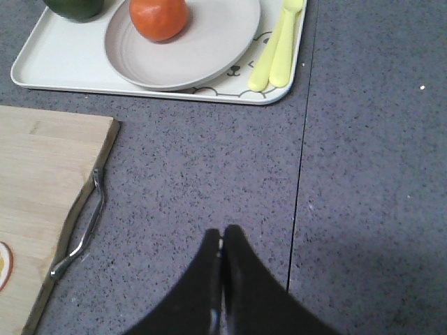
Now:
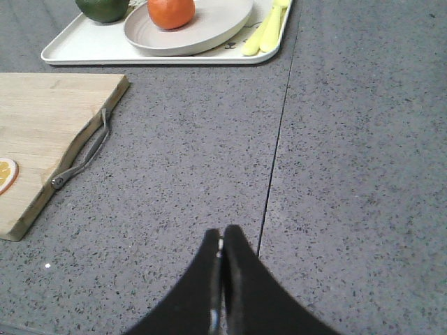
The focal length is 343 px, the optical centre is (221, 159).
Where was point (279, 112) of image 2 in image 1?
[295, 182]
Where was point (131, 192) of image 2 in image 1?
[137, 288]
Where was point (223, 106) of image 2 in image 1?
[231, 167]
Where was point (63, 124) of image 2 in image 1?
[53, 192]
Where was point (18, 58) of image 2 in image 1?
out of view
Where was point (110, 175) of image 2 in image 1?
[112, 261]
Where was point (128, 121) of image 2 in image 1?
[124, 182]
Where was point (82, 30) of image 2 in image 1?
[54, 29]
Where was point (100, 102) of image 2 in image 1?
[90, 162]
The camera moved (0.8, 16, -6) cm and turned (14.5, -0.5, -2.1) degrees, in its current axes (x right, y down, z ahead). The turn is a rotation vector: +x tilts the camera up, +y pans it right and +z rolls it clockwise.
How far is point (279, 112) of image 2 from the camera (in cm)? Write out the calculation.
Match in image 1: (295, 182)
Lens distortion: small
With the camera's turn undone = (295, 182) rotated by (-14.5, 0.5, 2.1) degrees = (300, 276)
Parallax in y = 276 - 112 = 164 px
Pixels from centre = 276 - 159 = 117 px
Depth = (focal length · move down - pixels from centre · move ahead) / parallax = (343 · 16 - 117 · (-6)) / 164 = (5488 - (-702)) / 164 = 6190 / 164 = 37.7 cm
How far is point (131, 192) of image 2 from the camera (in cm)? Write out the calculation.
Match in image 1: (137, 288)
Lens distortion: small
With the camera's turn undone = (137, 288) rotated by (-14.5, 0.5, 2.1) degrees = (121, 396)
Parallax in y = 396 - 192 = 204 px
Pixels from centre = 396 - 159 = 237 px
Depth = (focal length · move down - pixels from centre · move ahead) / parallax = (343 · 16 - 237 · (-6)) / 204 = (5488 - (-1422)) / 204 = 6910 / 204 = 33.9 cm
